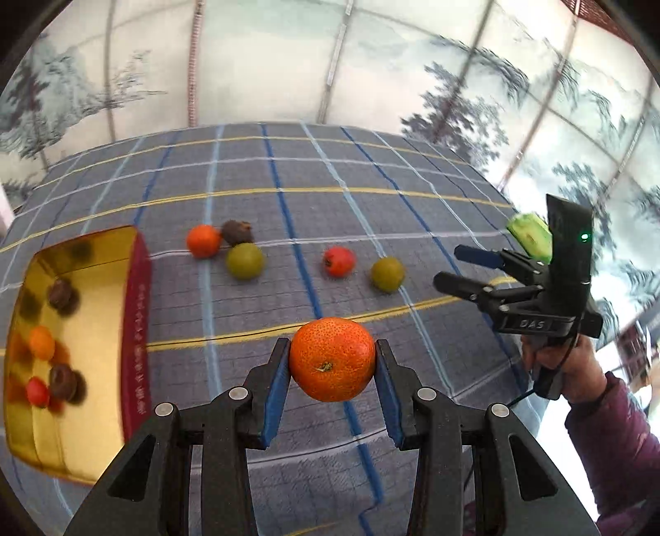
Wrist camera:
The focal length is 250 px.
Which wording, closer to or farther from, turns 'the orange fruit located at x=333, y=352 is ___ the lens than the red fruit located at x=338, y=259' into a correct statement?
=> closer to
If the photo is rotated 90 degrees clockwise, which ends up farther left: the orange fruit located at x=333, y=352 or the red fruit located at x=338, y=259?
=> the orange fruit
Moving straight at a fixed speed, which of the red fruit located at x=338, y=259 or the orange fruit located at x=333, y=352 would take the camera more seconds to touch?
=> the red fruit
